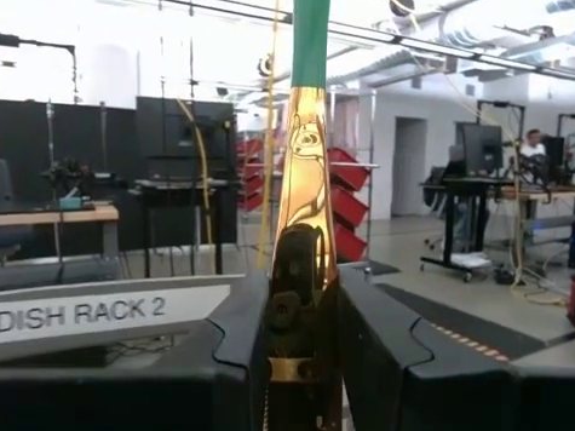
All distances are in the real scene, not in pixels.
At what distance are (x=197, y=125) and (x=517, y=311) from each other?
2.603 meters

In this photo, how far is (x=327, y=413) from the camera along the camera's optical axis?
0.289 ft

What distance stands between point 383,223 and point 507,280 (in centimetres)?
216.2

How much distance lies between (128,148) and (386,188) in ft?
11.204

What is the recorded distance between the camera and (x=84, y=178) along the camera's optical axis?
2.319 m

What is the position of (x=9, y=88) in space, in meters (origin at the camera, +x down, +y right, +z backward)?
(-1.005, -2.213, -3.003)

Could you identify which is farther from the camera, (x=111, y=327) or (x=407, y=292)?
(x=407, y=292)

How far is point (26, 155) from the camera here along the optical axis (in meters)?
3.149

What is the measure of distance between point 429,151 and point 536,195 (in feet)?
6.003

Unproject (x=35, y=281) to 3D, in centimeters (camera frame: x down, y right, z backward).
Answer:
(31.8, -121.6, -182.6)

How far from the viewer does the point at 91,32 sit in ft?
11.397

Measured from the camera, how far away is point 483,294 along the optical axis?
322.9 cm

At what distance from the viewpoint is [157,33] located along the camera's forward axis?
367.3cm

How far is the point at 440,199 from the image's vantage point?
3918 millimetres

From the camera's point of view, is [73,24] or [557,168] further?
[557,168]

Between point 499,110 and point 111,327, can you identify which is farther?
point 499,110

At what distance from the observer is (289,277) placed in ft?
0.307

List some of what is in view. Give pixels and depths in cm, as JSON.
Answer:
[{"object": "gold-bladed knife", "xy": [303, 179], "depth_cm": 9.8}]
